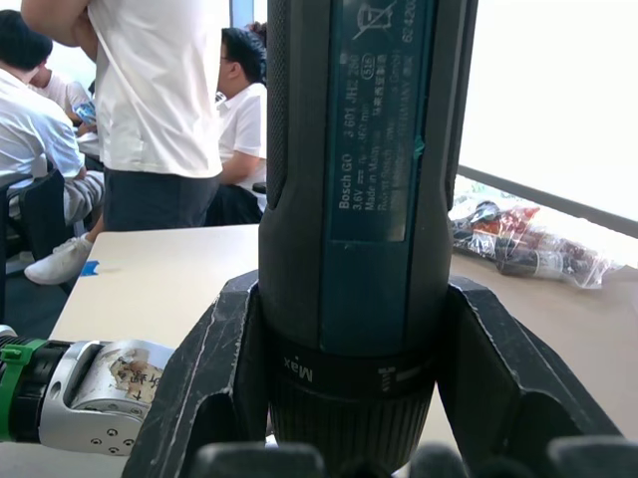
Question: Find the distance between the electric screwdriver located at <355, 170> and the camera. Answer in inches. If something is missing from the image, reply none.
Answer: About 2.4 inches

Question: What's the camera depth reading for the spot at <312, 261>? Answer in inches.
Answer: About 2.5 inches

